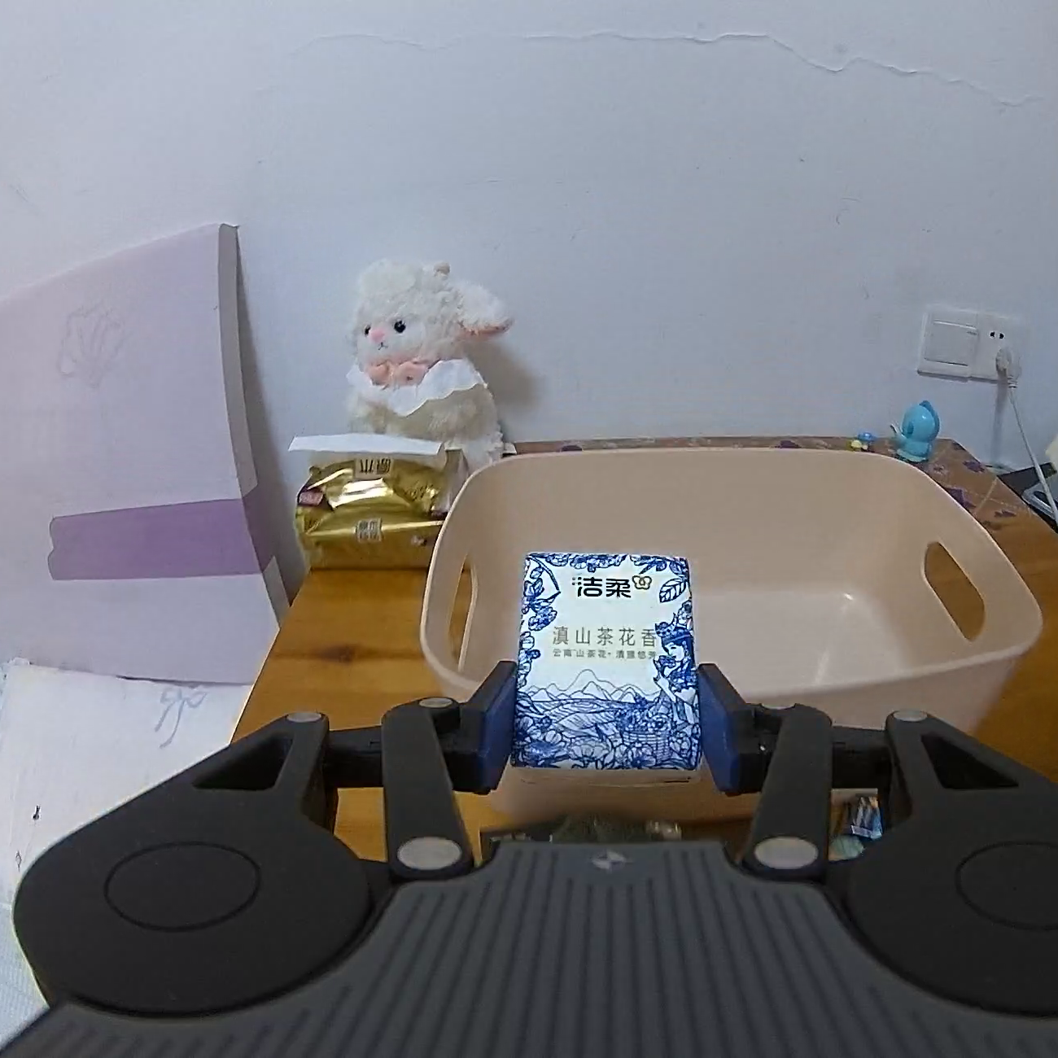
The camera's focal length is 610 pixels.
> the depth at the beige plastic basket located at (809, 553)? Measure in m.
about 0.426m
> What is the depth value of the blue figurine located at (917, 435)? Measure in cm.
about 63.6cm
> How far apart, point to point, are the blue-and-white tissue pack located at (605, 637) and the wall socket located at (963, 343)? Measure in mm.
about 726mm
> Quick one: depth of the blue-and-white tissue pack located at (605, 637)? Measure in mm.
about 150mm
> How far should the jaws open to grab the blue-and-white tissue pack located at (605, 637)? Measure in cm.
about 4.3cm
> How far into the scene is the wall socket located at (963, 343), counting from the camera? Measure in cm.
about 65.4cm
